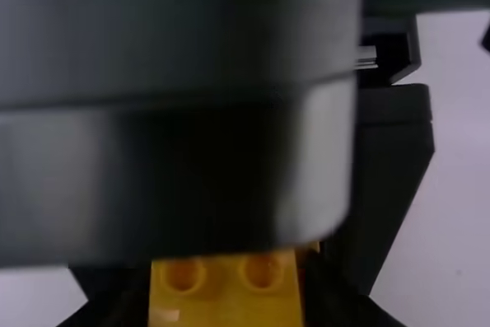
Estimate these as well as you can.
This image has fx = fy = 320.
Q1. Robot, how far are your fingertips from the yellow blocks seen at (226, 301), in centimeters?
A1. 2 cm

